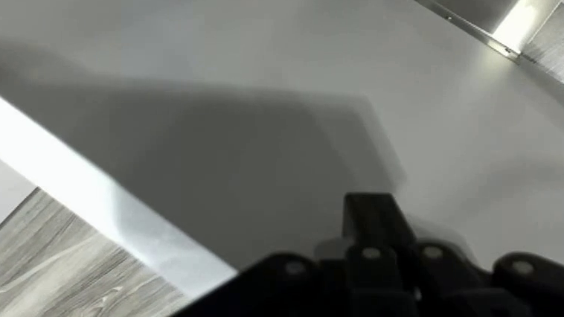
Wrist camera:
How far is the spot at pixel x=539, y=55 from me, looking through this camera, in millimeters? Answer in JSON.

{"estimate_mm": 841}

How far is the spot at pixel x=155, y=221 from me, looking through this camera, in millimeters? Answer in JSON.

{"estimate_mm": 148}

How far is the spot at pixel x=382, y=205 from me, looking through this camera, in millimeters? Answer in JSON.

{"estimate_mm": 159}

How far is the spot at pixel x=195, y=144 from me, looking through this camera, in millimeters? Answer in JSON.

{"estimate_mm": 181}

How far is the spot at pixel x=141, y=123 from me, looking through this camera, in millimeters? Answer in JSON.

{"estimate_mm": 176}

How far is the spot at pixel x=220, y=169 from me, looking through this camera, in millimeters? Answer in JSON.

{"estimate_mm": 177}

